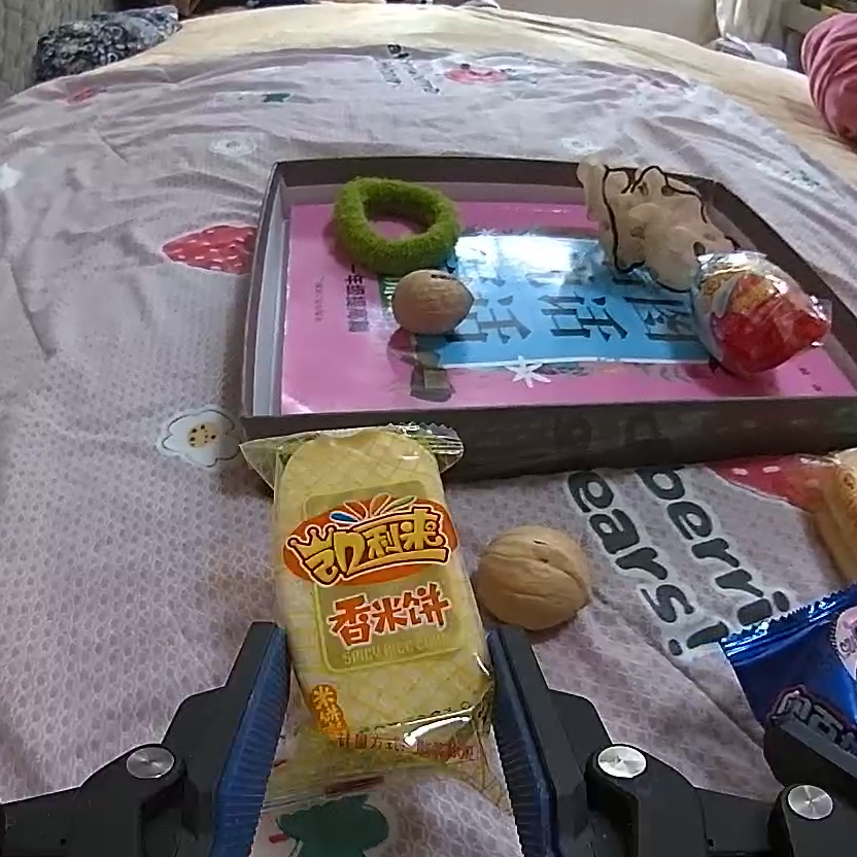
From where the picture was taken, the yellow rice-cracker packet at (377, 605) is about 12.4 centimeters away.
In reality, the yellow rice-cracker packet at (377, 605) is 3.9 centimeters wide.
The estimated distance from the tray at (577, 363) to the red-wrapped snack at (754, 316) is 8.6 centimeters.
